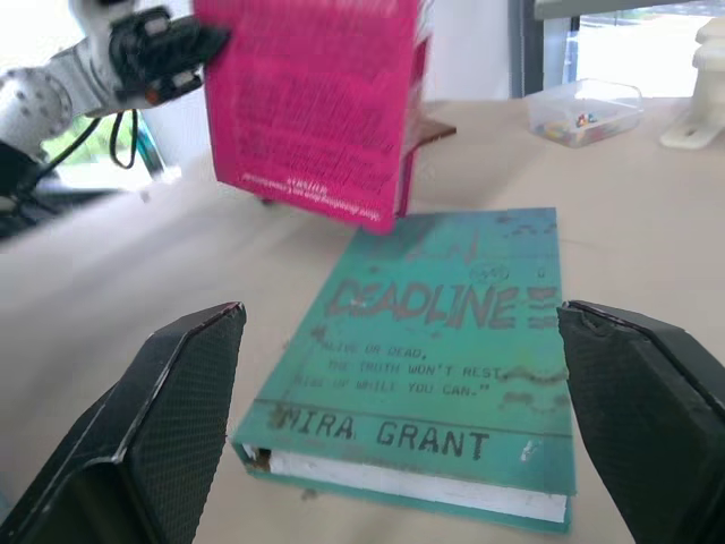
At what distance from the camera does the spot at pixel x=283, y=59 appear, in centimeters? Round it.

approx. 31 cm

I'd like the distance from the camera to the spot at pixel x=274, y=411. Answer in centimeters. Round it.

approx. 25 cm

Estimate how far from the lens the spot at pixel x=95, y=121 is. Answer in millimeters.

approx. 392 mm

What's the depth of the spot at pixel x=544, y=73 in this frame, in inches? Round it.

approx. 34 in

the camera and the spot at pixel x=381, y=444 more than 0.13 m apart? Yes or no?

yes

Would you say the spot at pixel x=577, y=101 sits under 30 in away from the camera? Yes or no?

yes

